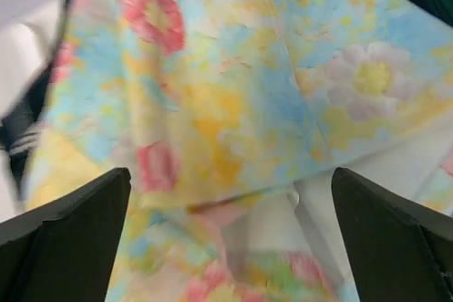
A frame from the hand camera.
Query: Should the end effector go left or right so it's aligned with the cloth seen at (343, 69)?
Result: The lateral correction needed for the cloth seen at (343, 69) is to the right.
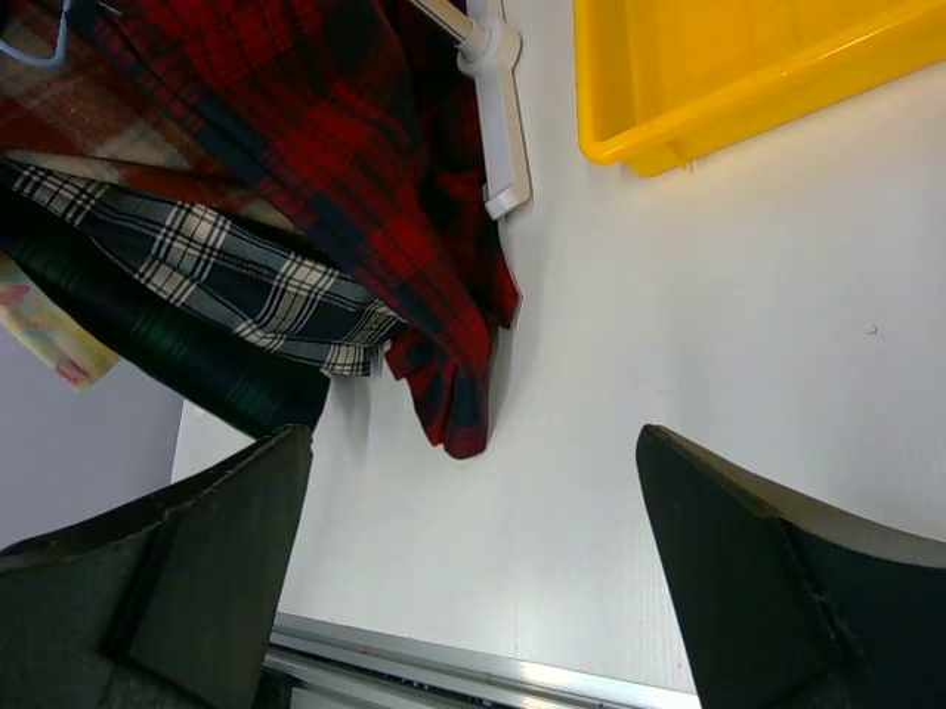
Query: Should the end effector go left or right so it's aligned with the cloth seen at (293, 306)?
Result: The lateral correction needed for the cloth seen at (293, 306) is to the left.
